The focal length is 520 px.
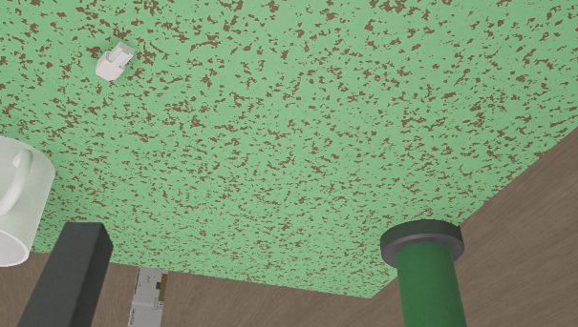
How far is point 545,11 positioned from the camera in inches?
13.51

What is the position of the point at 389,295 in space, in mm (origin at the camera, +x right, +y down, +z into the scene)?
(519, 684, 2713)

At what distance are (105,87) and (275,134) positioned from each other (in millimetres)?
144

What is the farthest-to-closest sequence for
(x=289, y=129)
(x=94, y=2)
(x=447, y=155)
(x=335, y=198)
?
(x=335, y=198) → (x=447, y=155) → (x=289, y=129) → (x=94, y=2)

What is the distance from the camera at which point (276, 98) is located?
1.335ft

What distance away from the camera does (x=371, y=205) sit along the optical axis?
1.756 ft

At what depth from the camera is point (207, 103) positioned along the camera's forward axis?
0.411 m

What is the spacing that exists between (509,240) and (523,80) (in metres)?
2.023

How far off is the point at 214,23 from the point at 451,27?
0.523 feet

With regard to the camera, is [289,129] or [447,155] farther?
[447,155]

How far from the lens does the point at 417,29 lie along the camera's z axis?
35.3cm

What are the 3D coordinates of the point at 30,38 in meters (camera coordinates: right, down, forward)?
(-0.182, -0.088, 0.356)

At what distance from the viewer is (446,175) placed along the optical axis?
1.617ft

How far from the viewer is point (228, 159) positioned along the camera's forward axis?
1.546 ft

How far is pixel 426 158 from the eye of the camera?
471 mm

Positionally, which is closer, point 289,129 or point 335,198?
point 289,129

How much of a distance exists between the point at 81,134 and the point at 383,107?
0.845ft
